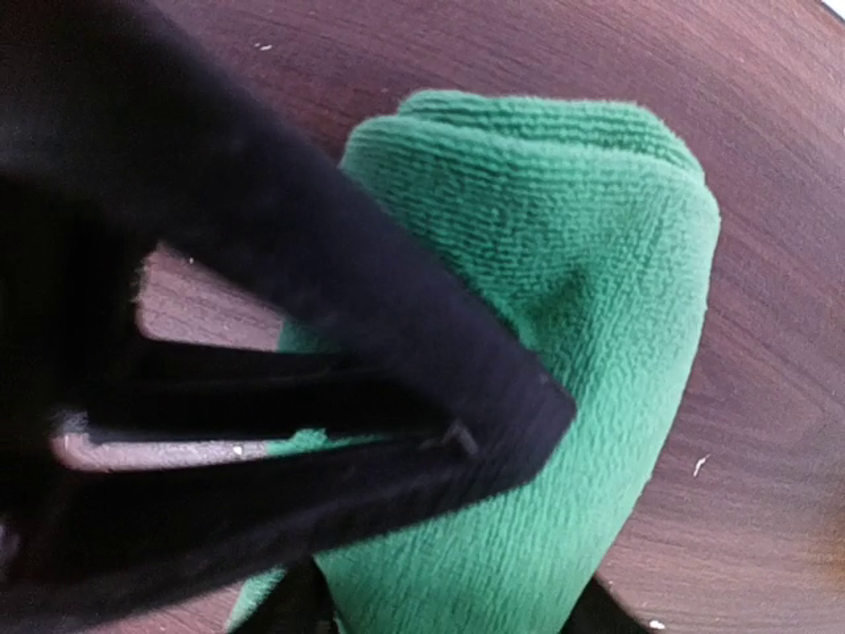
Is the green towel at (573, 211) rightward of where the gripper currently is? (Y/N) Y.
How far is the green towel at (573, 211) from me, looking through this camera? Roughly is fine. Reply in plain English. Its depth is about 6cm.
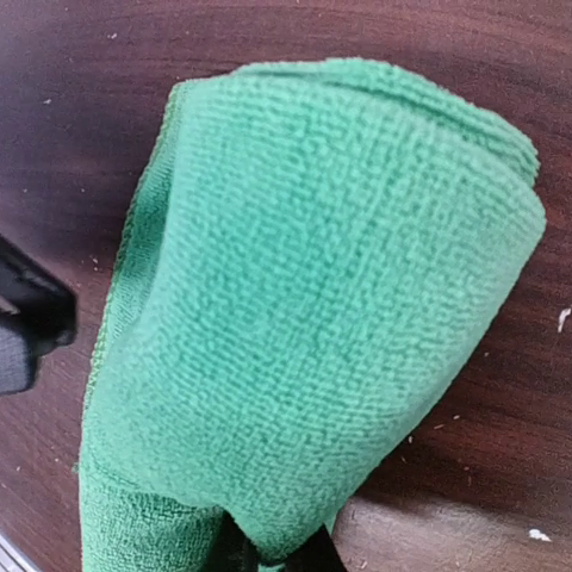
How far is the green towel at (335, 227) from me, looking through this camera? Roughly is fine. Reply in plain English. Its depth is about 6cm.
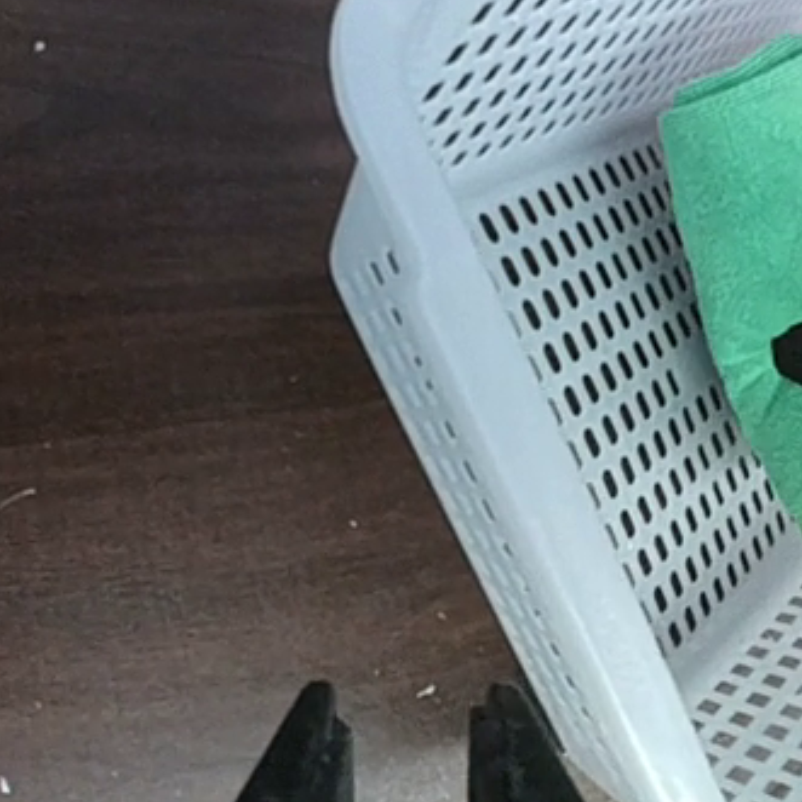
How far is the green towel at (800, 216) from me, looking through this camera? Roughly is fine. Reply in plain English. Its depth is about 23cm.
